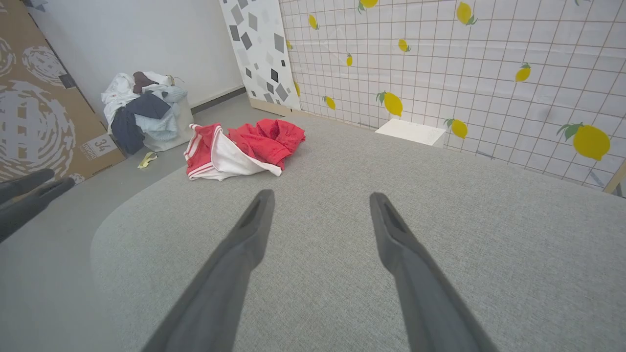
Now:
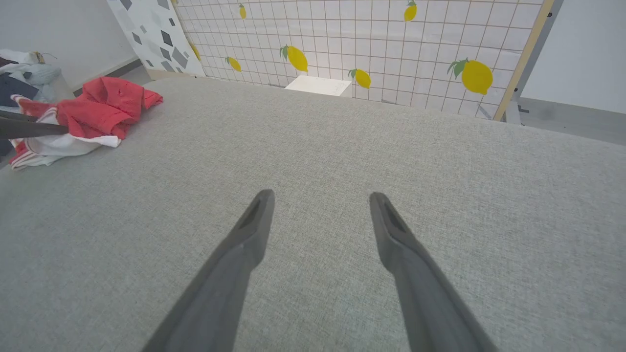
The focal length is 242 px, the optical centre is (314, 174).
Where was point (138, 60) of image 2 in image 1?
[242, 89]
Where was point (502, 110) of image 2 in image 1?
[616, 181]
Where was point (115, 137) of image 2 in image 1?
[279, 168]
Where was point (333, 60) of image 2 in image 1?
[430, 109]
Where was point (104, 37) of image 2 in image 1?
[219, 68]
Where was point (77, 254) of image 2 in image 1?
[271, 258]
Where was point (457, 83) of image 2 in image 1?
[567, 145]
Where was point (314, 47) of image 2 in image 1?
[413, 95]
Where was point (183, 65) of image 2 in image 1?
[282, 99]
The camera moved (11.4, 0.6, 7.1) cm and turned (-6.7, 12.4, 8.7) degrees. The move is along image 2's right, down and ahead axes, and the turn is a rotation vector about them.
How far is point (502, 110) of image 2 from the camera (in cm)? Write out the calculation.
Match in image 1: (616, 181)
Lens distortion: too large to triangulate
Depth ≈ 69.2 cm
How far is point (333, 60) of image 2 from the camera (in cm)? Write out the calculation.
Match in image 1: (430, 109)
Lens distortion: small
With the camera's turn undone = (430, 109) rotated by (6.7, -12.4, -8.7) degrees = (362, 71)
Disparity in x = 362 − 333 = 29 px
Pixels from centre = 362 − 314 = 48 px
Depth = (focal length × move right − pixels from centre × move ahead) ÷ disparity = (242 × 11.4 − 48 × 7.1) ÷ 29 = (2758.8 − 340.8) ÷ 29 = 2418 ÷ 29 = 83.4 cm
